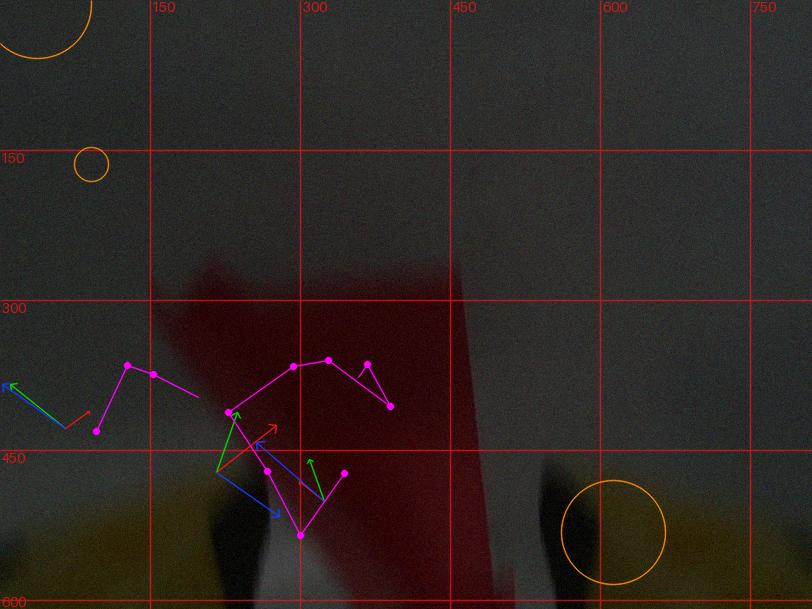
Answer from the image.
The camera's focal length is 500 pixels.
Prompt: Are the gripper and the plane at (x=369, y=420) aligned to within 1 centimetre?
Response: no

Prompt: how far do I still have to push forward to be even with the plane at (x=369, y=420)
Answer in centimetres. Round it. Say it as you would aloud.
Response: five centimetres

